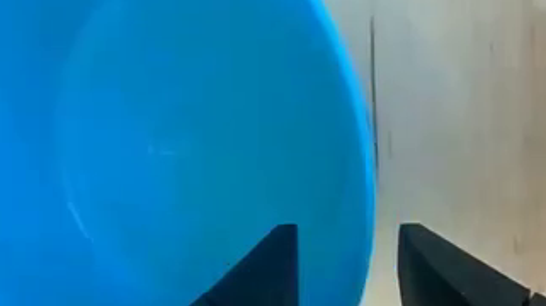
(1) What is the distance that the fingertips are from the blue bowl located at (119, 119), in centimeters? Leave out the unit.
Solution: 7.3
